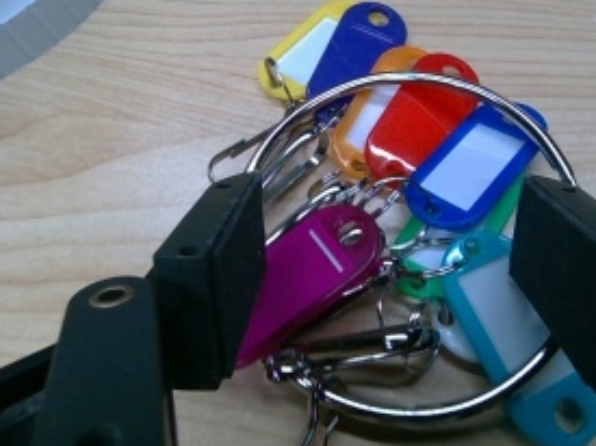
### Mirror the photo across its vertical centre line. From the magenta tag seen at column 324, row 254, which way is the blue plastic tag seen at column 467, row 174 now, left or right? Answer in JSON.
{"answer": "left"}

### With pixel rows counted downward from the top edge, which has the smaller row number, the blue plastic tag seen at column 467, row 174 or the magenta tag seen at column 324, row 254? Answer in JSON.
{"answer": "the blue plastic tag"}

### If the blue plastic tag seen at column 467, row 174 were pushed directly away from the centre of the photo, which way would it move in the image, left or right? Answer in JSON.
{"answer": "right"}

